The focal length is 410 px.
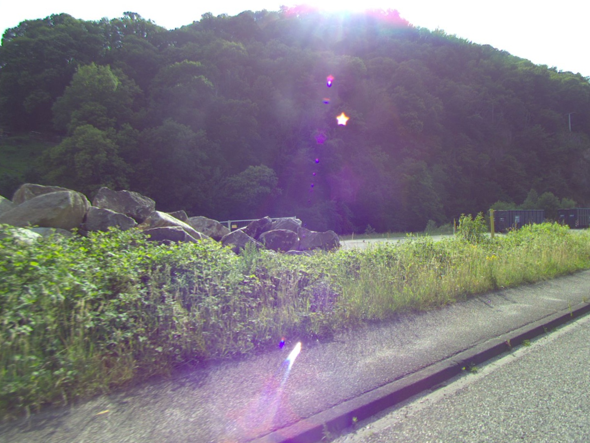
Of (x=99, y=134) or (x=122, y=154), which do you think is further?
(x=122, y=154)

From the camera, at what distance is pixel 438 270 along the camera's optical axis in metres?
7.14

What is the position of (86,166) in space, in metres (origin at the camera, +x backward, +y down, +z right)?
(-60.29, -7.83, -30.64)

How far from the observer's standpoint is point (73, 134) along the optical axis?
63.4 meters

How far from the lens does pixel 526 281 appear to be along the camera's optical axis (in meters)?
7.86

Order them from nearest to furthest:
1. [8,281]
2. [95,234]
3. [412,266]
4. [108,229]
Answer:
[8,281], [95,234], [412,266], [108,229]

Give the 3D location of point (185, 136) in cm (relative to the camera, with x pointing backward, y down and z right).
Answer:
(-6963, -1401, -1873)

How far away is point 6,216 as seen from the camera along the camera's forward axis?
254 inches

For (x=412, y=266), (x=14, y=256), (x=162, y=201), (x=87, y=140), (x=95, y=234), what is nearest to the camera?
(x=14, y=256)

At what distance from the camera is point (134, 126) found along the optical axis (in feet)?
259

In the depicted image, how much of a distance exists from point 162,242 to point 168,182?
6620cm

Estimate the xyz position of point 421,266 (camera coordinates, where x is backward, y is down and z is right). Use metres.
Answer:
(-6.89, 0.73, 2.16)

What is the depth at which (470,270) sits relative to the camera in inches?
291

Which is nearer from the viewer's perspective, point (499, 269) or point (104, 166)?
point (499, 269)

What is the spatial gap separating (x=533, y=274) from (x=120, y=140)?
70.9 m

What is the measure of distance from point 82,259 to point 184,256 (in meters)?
1.17

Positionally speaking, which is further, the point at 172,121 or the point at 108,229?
the point at 172,121

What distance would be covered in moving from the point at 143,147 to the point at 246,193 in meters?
19.2

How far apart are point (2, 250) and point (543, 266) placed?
985 centimetres

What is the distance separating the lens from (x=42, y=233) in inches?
232

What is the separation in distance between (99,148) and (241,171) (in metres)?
25.6

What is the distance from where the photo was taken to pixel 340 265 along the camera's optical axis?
256 inches

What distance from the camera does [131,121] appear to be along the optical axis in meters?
79.8
